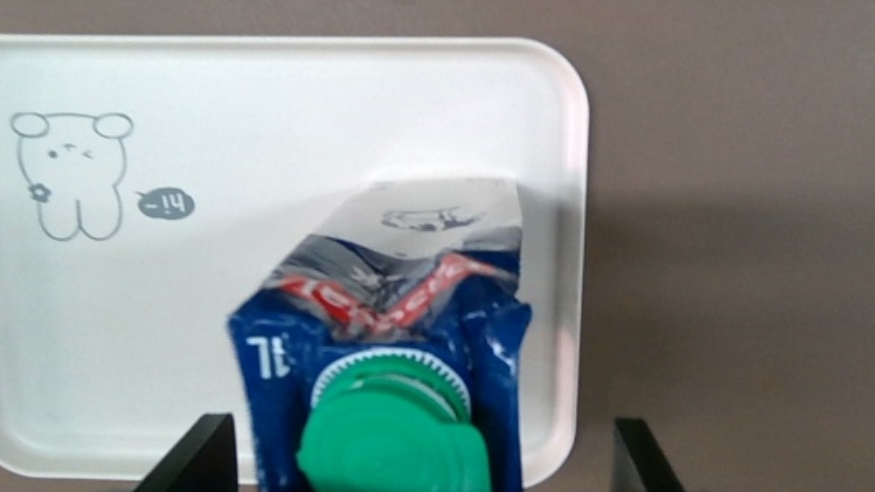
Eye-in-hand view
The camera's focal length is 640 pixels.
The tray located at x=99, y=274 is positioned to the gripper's left.
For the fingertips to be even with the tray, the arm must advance 15.6cm.
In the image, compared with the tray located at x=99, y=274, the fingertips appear lower.
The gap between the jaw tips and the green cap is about 5.2cm.
